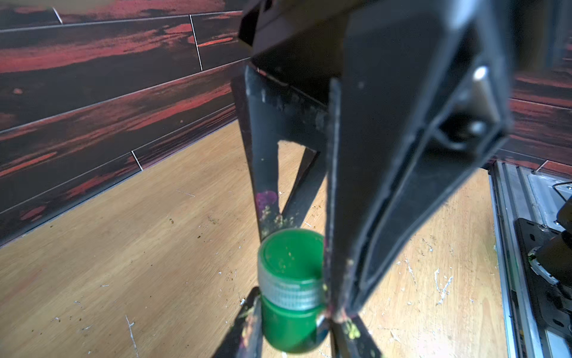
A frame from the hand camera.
<question>Please report the distance between the lens and the surface at (79, 194).</question>
<answer>40.1 centimeters</answer>
<question>Can you measure the surface at (70, 69) to the surface at (464, 267)?</question>
<answer>70.6 centimeters</answer>
<question>How far apart are the surface at (464, 268) and the surface at (166, 276) in real space, point to point?</question>
<answer>46.8 centimeters</answer>
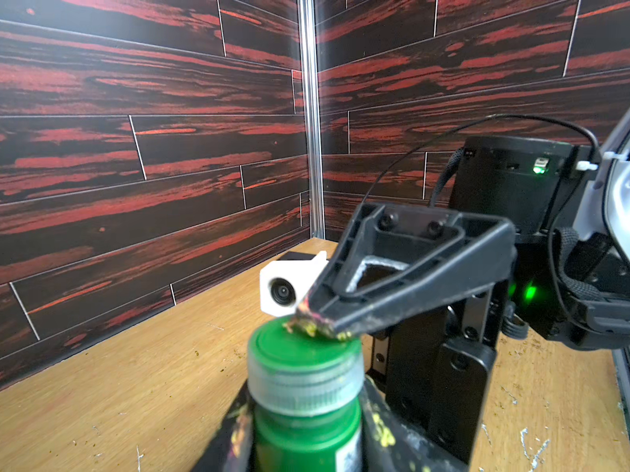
<question>Please report the distance between the lens and the surface at (515, 91).</question>
<answer>53.3 centimeters</answer>
<question>Can you measure the surface at (322, 126) to the surface at (515, 91)?</question>
<answer>47.8 centimeters</answer>
<question>How far apart are the surface at (528, 397) and the surface at (112, 292) in real space, point to point?</question>
<answer>68.7 centimeters</answer>
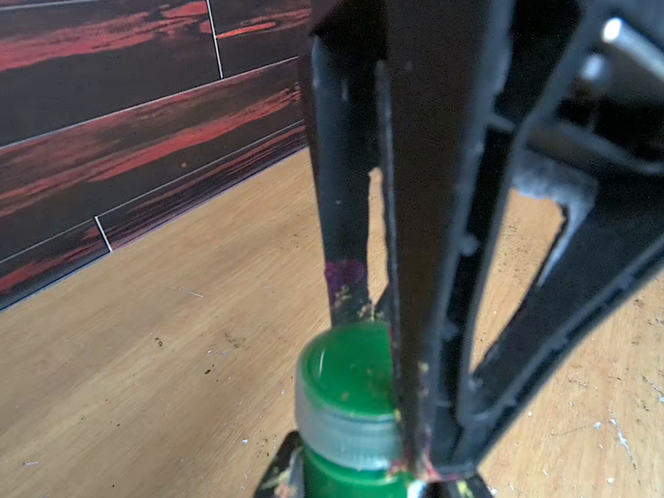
<question>Please report the distance between the lens and the surface at (359, 487).</question>
<answer>7.4 centimeters</answer>
<question>Can you measure the surface at (37, 342) to the surface at (359, 487)?</question>
<answer>44.4 centimeters</answer>
<question>How far apart are the surface at (219, 492) and the surface at (374, 448) in real space, point to point?</question>
<answer>26.0 centimeters</answer>
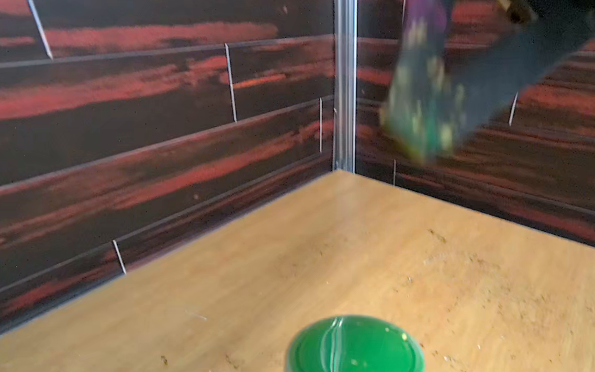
<question>Please report the distance between the lens and the surface at (220, 148).</question>
<answer>61.8 centimeters</answer>
<question>Can you measure the surface at (23, 70) to the green lid at (354, 363)?</question>
<answer>46.9 centimeters</answer>
<question>How far apart are the surface at (203, 209) and the surface at (349, 146) in real space, point to point?</question>
<answer>37.3 centimeters</answer>
